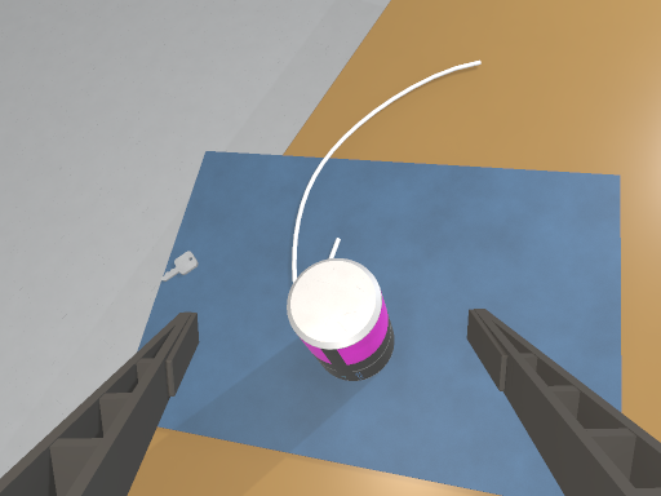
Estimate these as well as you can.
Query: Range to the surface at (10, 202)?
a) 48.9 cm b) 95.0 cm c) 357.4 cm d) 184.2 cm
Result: d
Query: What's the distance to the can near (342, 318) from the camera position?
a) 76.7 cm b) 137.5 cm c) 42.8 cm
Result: c
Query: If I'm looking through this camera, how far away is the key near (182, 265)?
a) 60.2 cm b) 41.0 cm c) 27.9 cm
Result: a
